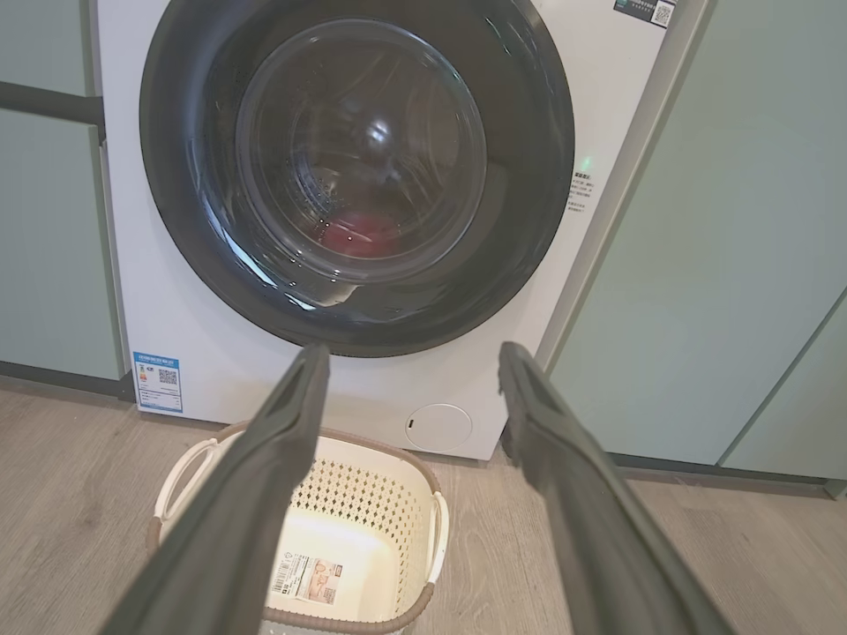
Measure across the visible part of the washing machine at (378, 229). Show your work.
True size ≈ 61.2 cm
Endpoints: (114, 229), (586, 229)
Apparent size = 586 − 114 = 472 px
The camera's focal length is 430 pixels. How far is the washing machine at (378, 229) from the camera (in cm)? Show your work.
Distance = focal length × true size ÷ apparent size = 430 × 61.2 ÷ 472 = 55.8 cm
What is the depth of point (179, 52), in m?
0.44
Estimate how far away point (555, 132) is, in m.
0.48
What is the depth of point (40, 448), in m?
0.65
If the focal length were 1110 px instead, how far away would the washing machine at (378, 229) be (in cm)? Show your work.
Distance = focal length × true size ÷ apparent size = 1110 × 61.2 ÷ 472 = 143.9 cm
